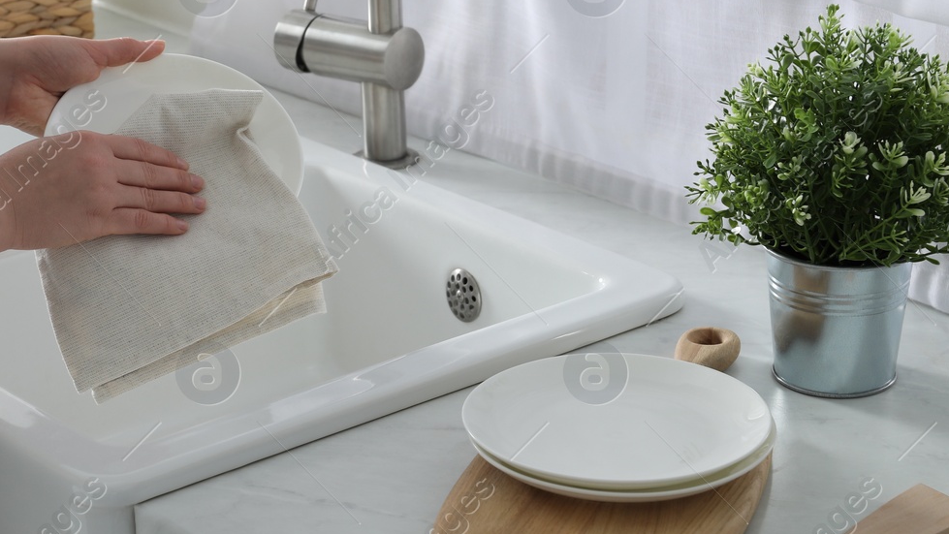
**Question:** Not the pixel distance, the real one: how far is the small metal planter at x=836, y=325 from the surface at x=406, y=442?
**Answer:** 0.35 metres

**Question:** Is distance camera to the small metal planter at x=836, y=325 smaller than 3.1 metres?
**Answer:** yes

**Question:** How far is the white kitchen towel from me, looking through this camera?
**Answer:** 1.76 metres

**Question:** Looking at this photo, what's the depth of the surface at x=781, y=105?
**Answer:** 1.76 metres

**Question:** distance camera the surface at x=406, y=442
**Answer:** 1.77 metres

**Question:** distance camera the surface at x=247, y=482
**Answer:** 1.71 metres

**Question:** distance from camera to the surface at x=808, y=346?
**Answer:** 1.81 metres

